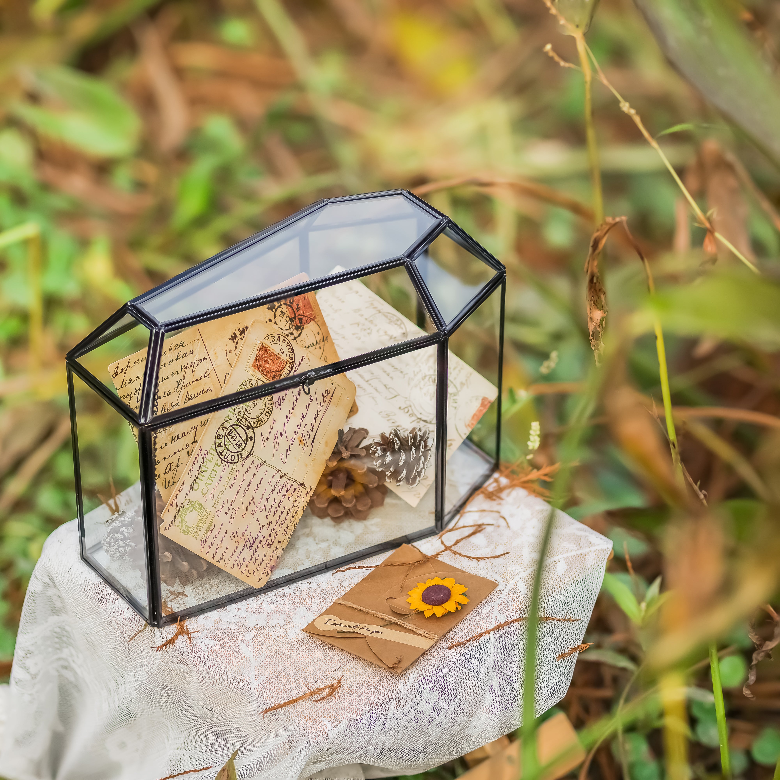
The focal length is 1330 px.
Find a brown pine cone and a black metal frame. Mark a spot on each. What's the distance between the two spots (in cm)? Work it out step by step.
Brown pine cone: pixel (348, 481), depth: about 79.9 cm
Black metal frame: pixel (278, 386), depth: about 73.5 cm
Difference in the image plane: about 6.8 cm
Depth difference = 79.9 - 73.5 = 6.4 cm
Distance = sqrt(difference in the image plane^2 + depth difference^2) = sqrt(6.8^2 + 6.4^2) = 9.3 cm
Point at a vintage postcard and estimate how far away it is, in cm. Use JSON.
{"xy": [258, 459], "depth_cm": 75.7}
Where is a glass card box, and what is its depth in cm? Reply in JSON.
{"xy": [288, 406], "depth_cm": 75.3}
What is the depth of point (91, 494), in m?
0.78
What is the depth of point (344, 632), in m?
0.74
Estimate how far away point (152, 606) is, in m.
0.75
